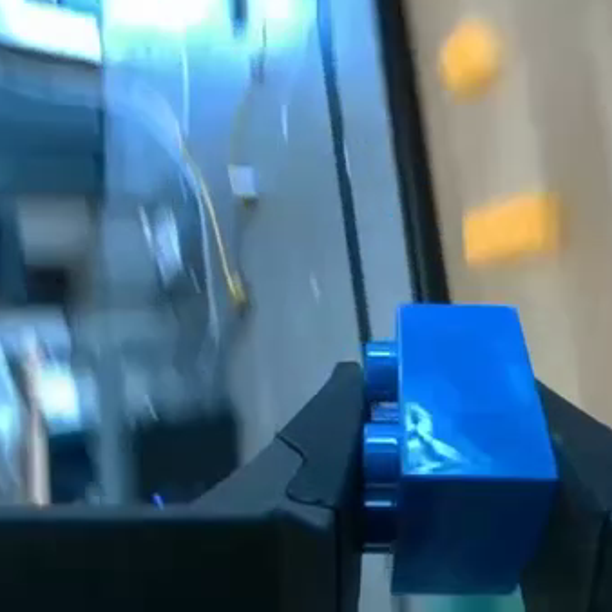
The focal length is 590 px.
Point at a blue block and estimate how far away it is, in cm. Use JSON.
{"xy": [477, 469], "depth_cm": 7.0}
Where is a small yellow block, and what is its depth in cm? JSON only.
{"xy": [513, 225], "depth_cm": 37.3}
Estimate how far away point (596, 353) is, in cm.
34.6
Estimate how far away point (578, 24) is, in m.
0.354
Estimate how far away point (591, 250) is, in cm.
34.9
